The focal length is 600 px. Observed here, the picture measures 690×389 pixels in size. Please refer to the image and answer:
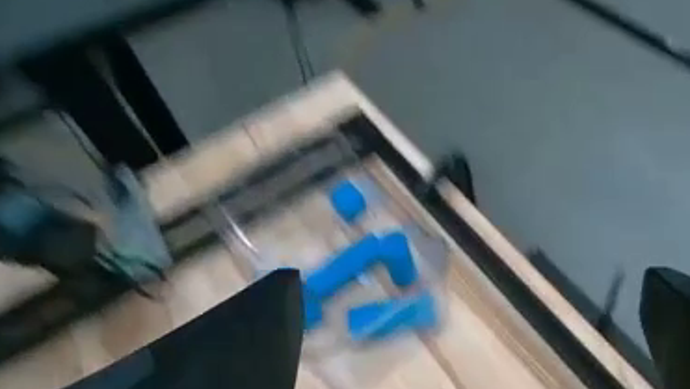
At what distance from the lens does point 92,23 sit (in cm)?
92.4

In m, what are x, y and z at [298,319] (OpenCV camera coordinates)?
(-0.008, 0.022, 0.107)

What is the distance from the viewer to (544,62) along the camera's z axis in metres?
2.133

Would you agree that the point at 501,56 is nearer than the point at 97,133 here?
No

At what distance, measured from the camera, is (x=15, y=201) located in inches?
24.55

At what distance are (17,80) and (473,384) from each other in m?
0.829

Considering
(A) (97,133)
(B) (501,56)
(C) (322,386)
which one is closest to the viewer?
(C) (322,386)

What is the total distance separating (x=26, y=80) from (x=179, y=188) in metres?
0.345

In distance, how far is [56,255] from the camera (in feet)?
2.137

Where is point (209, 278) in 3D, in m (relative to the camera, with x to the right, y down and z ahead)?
(-0.154, 0.097, 0.730)

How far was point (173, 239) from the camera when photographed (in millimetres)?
773

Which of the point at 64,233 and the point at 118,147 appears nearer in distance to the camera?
the point at 64,233

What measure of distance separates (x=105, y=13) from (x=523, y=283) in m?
0.712

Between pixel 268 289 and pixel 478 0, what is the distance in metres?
2.599

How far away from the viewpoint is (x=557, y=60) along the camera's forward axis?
2124 mm

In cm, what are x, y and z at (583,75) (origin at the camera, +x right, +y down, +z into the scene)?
(83.7, -41.8, 203.9)

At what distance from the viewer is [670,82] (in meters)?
1.914

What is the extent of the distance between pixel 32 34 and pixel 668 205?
1538mm

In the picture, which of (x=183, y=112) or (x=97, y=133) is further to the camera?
(x=183, y=112)

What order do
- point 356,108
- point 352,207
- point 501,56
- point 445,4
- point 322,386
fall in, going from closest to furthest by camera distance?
point 322,386, point 352,207, point 356,108, point 501,56, point 445,4

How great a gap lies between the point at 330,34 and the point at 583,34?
3.383 feet

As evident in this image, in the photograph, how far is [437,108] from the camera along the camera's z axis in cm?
211.3

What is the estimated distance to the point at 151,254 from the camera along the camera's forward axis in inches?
29.57
